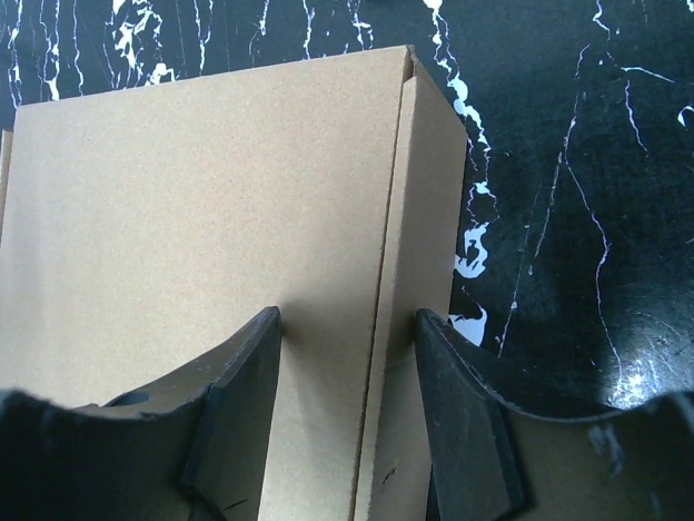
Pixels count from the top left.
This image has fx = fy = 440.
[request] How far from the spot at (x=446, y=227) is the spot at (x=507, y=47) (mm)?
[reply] Roughly 80 mm
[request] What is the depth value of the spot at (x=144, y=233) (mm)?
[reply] Roughly 188 mm
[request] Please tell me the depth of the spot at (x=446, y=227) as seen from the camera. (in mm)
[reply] Roughly 167 mm
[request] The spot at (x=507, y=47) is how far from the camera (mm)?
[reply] Roughly 176 mm
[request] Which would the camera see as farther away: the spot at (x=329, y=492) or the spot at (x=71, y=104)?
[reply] The spot at (x=71, y=104)
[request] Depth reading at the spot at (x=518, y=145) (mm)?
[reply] Roughly 172 mm
